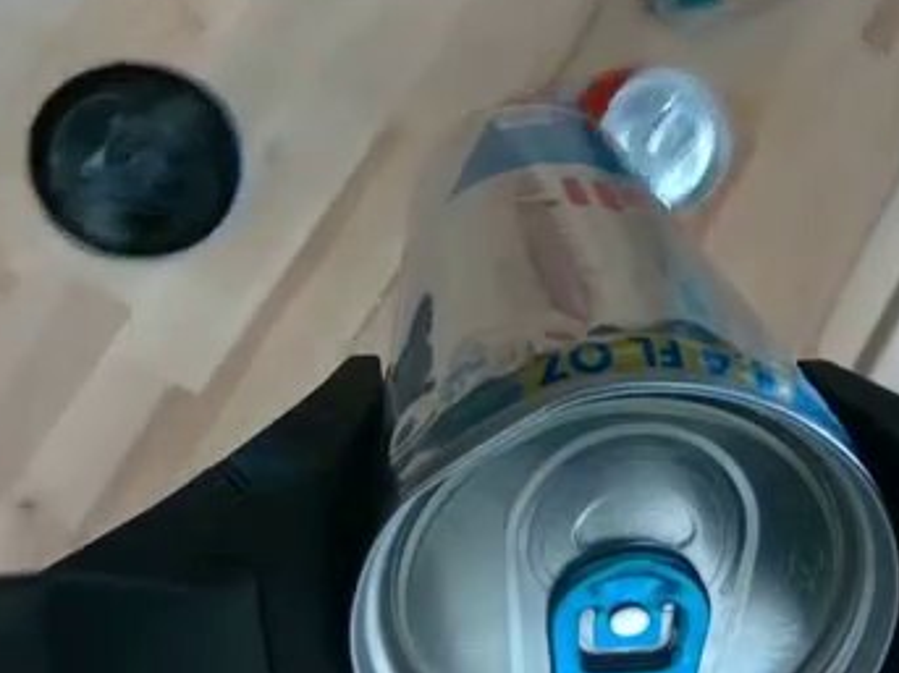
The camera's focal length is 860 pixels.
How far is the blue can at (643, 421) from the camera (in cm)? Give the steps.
Physical size ≈ 4.3 cm
Edge pixels: (391, 421), (837, 421)
Size in pixels = 837 - 391 = 446 px
Depth = focal length × physical size / size in pixels = 860 × 4.3 / 446 = 8.3 cm
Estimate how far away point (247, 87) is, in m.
0.387
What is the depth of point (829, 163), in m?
0.498
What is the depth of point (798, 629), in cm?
8.8
